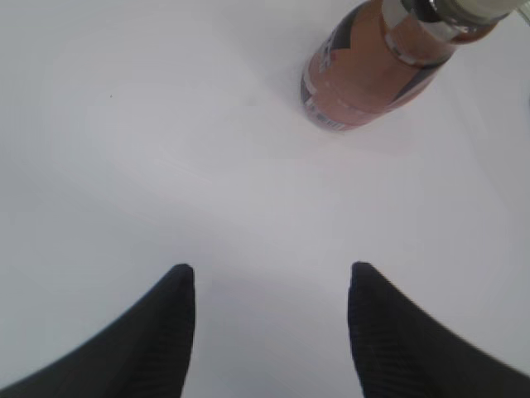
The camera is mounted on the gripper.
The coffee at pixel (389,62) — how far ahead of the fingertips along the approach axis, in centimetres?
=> 8.8 centimetres
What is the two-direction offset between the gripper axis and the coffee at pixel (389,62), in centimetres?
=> right: 5.2 centimetres and up: 5.9 centimetres
